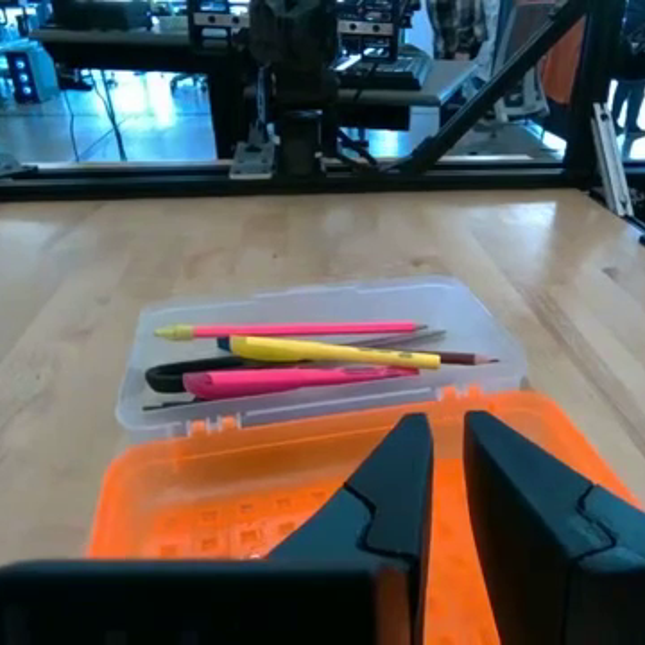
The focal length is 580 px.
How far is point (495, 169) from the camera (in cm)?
76.7
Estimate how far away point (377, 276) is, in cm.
51.3
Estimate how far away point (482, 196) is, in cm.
72.0
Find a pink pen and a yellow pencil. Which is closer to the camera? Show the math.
Pink pen: pixel (226, 384), depth ≈ 32.4 cm
Yellow pencil: pixel (278, 350), depth ≈ 36.6 cm
Compare the depths: 32.4 < 36.6
Closer: pink pen
